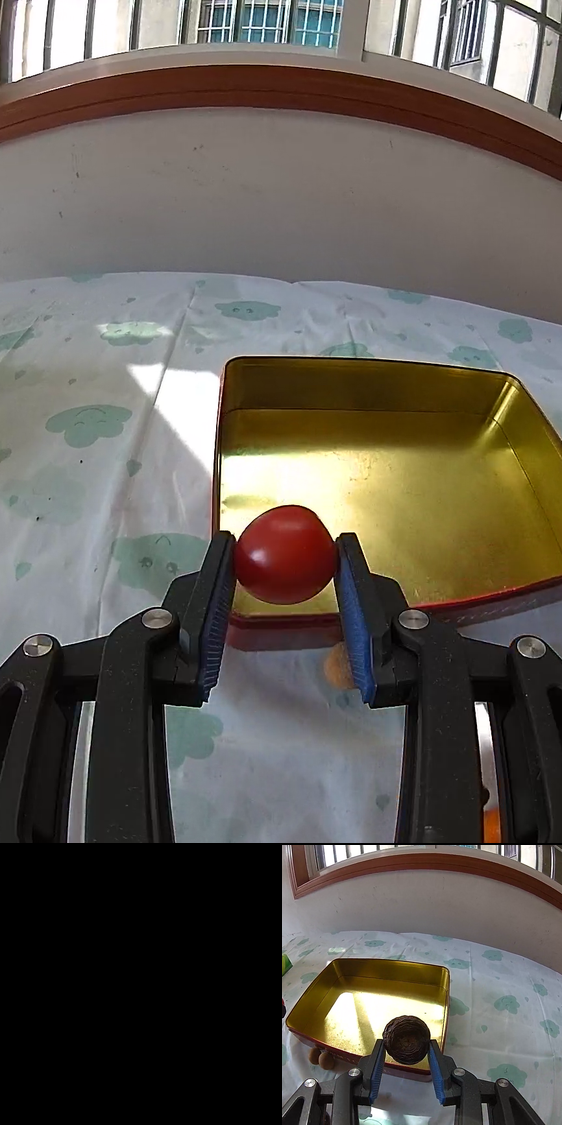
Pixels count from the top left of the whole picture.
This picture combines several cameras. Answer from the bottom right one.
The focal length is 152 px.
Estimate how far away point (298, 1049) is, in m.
0.203
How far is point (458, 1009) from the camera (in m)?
0.246
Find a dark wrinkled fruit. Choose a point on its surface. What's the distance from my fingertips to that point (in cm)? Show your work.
Where the fingertips would meet: pixel (407, 1046), depth ≈ 12.9 cm
Dark wrinkled fruit: pixel (406, 1039), depth ≈ 11.0 cm
Ahead = object depth − fingertip depth = 11.0 − 12.9 = -1.9 cm
Right of the fingertips ≈ -0.1 cm
Down from the fingertips ≈ -1.1 cm
Distance = √(ahead² + right² + down²) = √((-1.9)² + (-0.1)² + (-1.1)²) = 2.2 cm
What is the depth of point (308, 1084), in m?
0.062
